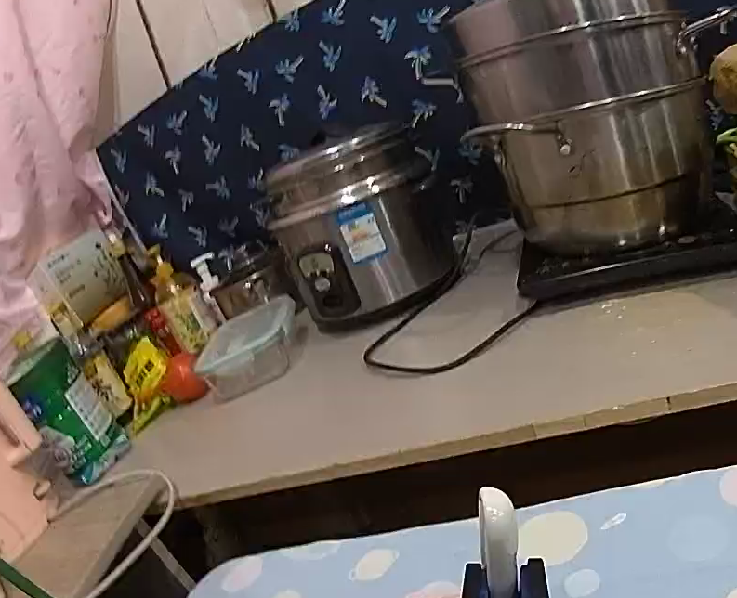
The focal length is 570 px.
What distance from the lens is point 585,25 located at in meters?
0.504

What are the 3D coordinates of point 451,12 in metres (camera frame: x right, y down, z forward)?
(0.106, -0.485, 0.875)

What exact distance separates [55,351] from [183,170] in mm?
505

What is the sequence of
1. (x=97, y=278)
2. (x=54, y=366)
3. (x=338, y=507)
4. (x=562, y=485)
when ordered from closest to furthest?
(x=562, y=485) → (x=338, y=507) → (x=54, y=366) → (x=97, y=278)

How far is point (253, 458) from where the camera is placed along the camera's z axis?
0.617m

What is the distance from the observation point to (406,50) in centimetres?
92.4

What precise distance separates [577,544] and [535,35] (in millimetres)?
479

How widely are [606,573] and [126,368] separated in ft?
2.928

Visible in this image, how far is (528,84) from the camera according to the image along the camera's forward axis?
22.16 inches

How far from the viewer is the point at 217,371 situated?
0.784 metres

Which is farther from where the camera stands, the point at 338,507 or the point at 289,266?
the point at 289,266

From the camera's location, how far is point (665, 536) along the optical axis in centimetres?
31.9

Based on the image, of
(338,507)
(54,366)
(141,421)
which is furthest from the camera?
(141,421)

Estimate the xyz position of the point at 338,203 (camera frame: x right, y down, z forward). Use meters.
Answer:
(-0.042, -0.127, 0.762)

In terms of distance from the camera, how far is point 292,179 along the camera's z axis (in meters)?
0.786

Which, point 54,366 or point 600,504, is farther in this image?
point 54,366

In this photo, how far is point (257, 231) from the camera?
1.192 m

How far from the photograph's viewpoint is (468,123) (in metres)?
0.956

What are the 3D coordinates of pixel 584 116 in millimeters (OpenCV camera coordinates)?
(206, -196, 542)

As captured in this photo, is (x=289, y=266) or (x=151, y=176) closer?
(x=289, y=266)

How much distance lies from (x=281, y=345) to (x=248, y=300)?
0.260 meters

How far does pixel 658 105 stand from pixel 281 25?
2.280ft

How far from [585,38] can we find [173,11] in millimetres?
966
